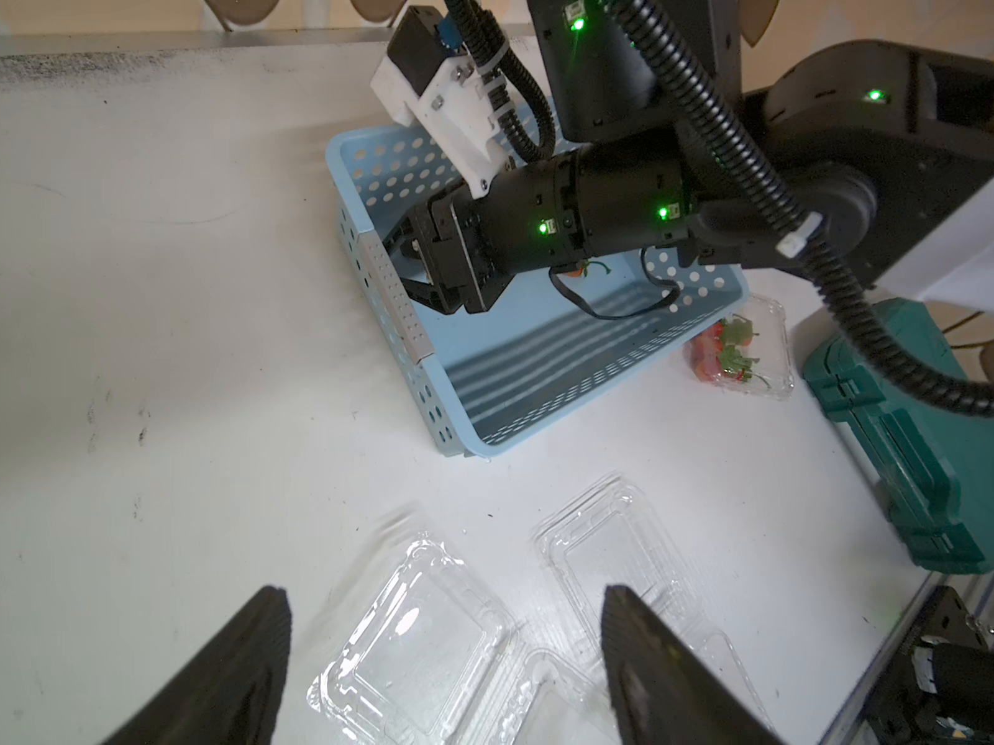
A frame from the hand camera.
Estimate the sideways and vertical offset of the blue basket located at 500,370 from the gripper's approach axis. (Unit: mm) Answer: 44 to the right; 68 down
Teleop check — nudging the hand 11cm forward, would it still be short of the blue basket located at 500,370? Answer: Yep
